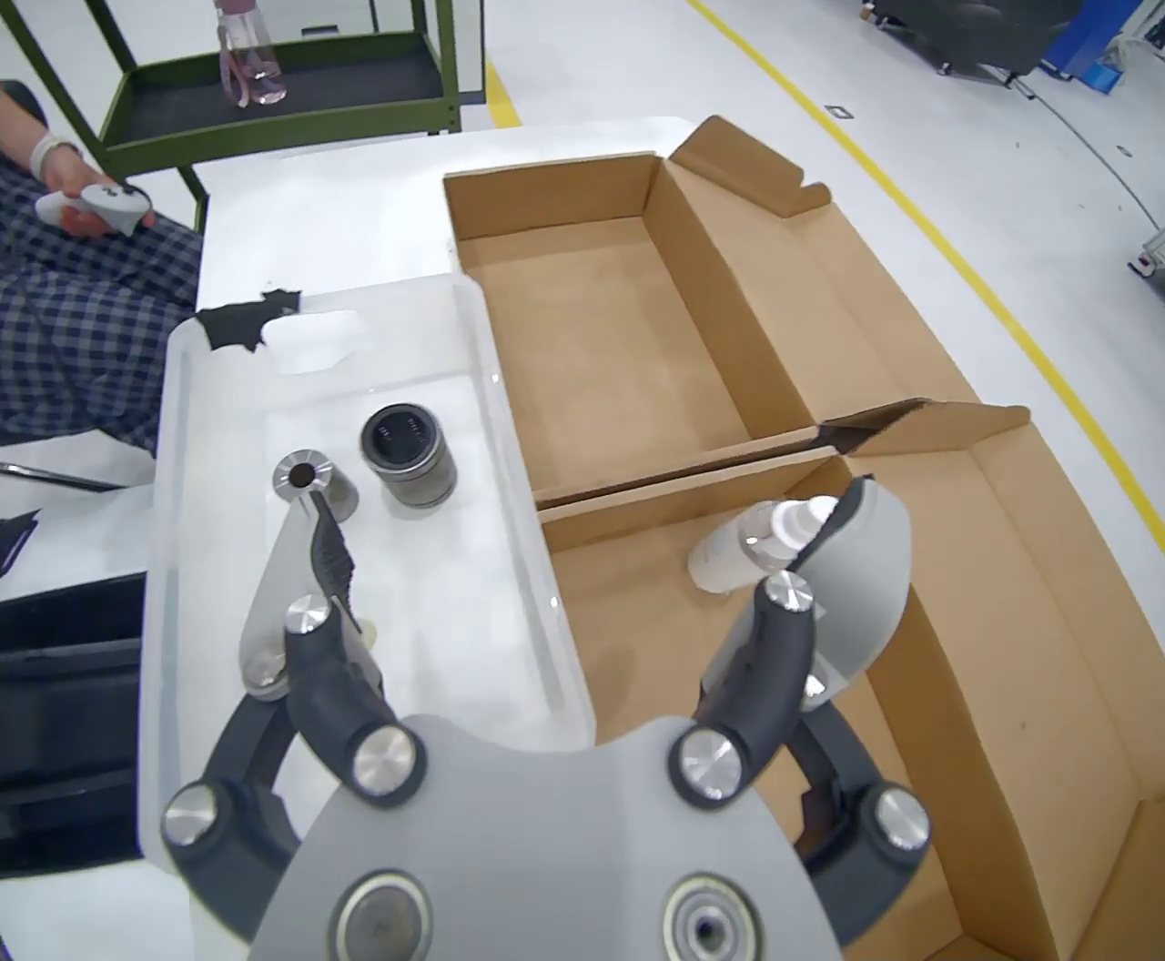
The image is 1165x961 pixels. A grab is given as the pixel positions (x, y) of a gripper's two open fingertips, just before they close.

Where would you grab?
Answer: [[360, 481], [459, 431]]

